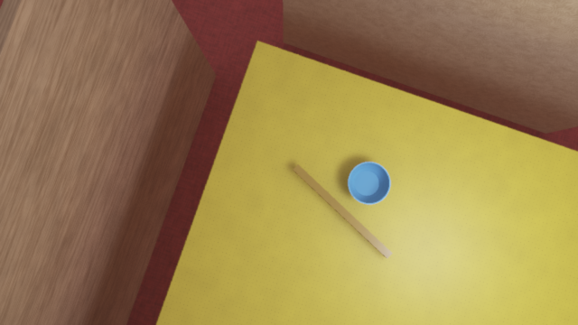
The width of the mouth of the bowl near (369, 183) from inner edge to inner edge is 3 inches.
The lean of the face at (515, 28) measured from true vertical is 0 degrees.
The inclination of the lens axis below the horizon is 87 degrees.
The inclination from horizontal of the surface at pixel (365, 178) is 0 degrees.
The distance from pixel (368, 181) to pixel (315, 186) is 5 inches.
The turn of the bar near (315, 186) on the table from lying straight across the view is 43 degrees.
